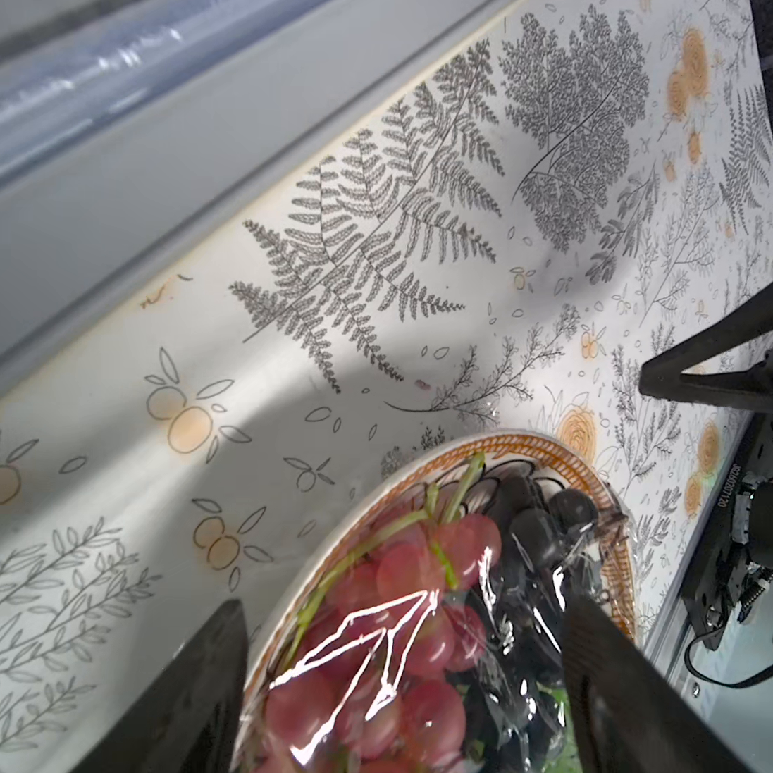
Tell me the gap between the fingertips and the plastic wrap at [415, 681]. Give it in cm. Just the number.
5.8
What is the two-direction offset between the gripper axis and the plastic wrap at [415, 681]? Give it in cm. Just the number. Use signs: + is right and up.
0.4, -5.4
